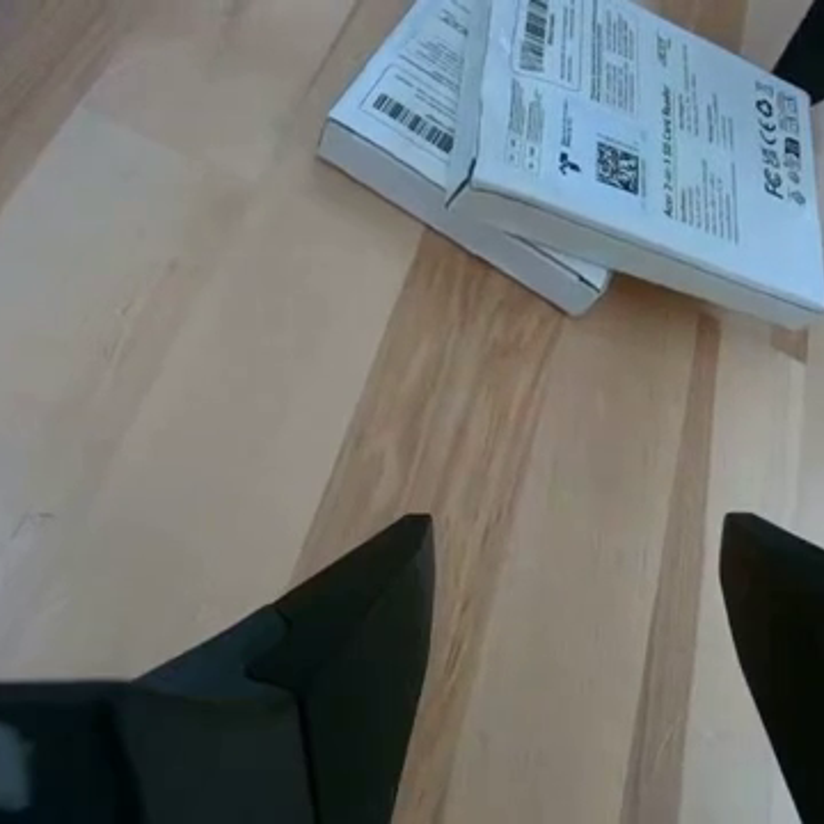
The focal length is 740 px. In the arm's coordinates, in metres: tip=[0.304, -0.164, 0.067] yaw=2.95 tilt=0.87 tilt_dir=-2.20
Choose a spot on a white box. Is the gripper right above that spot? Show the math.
White box: at (632, 156)
Where the gripper would land: (423, 617)
Offset right in the image ≈ 0.039 m
Offset up in the image ≈ 0.118 m
Image right, in the arm's axes = (cos(yaw), sin(yaw)) = (cos(2.95), sin(2.95)) = (-0.982, 0.190)
Image up, in the arm's axes = (-sin(yaw), cos(yaw)) = (-0.190, -0.982)
Move = offset right × image right + offset up × image up = 0.039 × (-0.982, 0.190) + 0.118 × (-0.190, -0.982) = (-0.061, -0.108) m
New position = tip + move = (0.304, -0.164) + (-0.061, -0.108) = (0.243, -0.272) m
Length of the move = √((-0.061)² + (-0.108)²) = 0.124 m
Lined up (within 0.02 m)? 0.124 ≥ 0.02, so no
